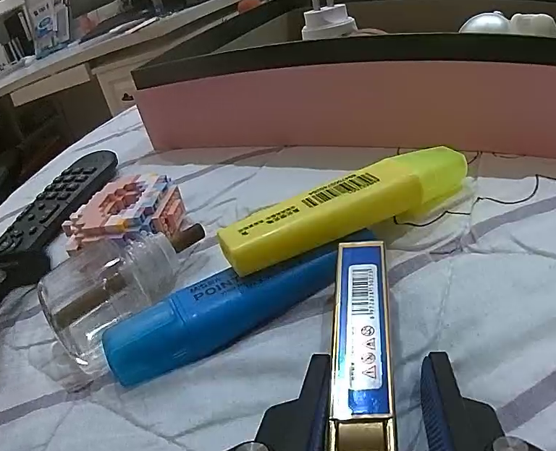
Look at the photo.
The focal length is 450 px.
how far is it the point at column 115, row 76 to the point at column 200, row 178
I need it in cm.
They're about 107.0 centimeters apart.

What depth would a depth sensor at the camera report for the point at column 274, row 169, in cm?
I'd say 22.9 centimeters.

Along the viewing direction, how far away is the point at column 99, row 169, in cm?
It's 27.5 centimeters away.

Could you check if the point at column 216, row 181 is closer to the camera than 9.5 centimeters? Reply YES or NO.
NO

Camera-to-point at column 70, row 136 range, in cm?
235.9 centimeters or so.

Measure the straight-line distance from the point at column 70, row 136 to the point at column 274, row 169. I need it in cm.
Around 250.0 centimeters.

How far from the camera would you say the point at column 357, row 160 is, in cm?
The depth is 21.6 centimeters.

